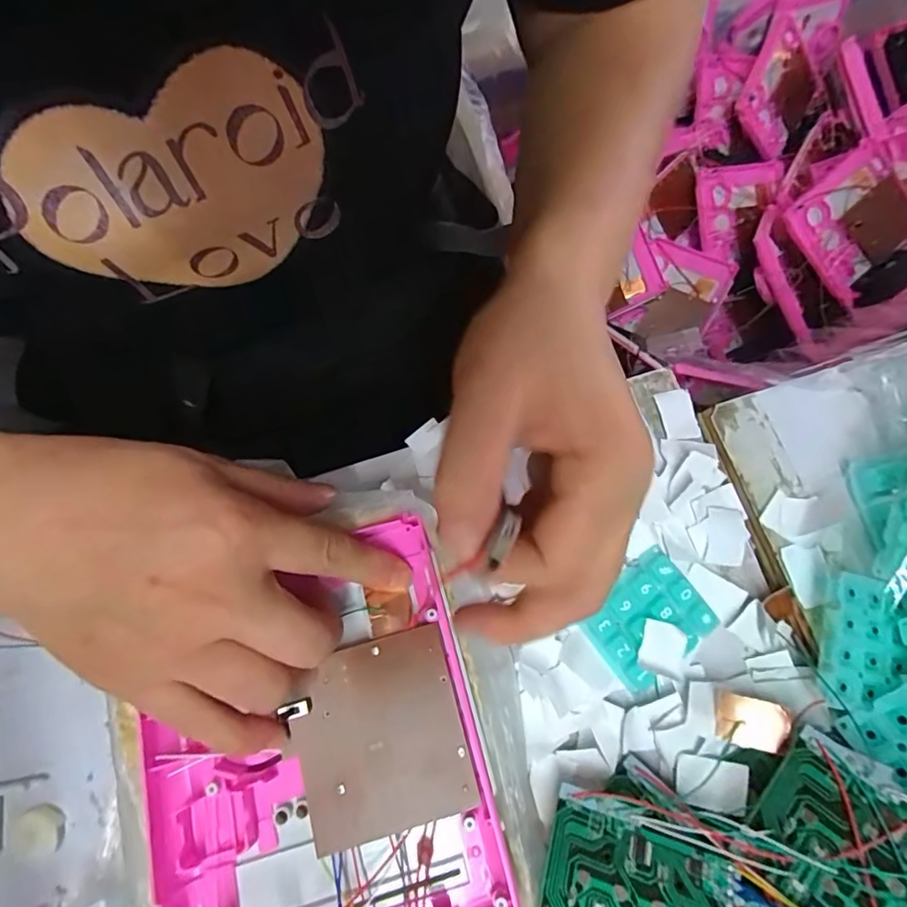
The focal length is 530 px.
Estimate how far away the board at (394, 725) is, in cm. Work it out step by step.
Endpoints: (355, 644), (403, 832)
True span ≈ 8.2 cm
Span in pixels = sqrt((403 - 355)^2 + (832 - 644)^2) = 194 px
Depth = focal length * true span / span in pixels = 530 * 8.2 / 194 = 22.4 cm
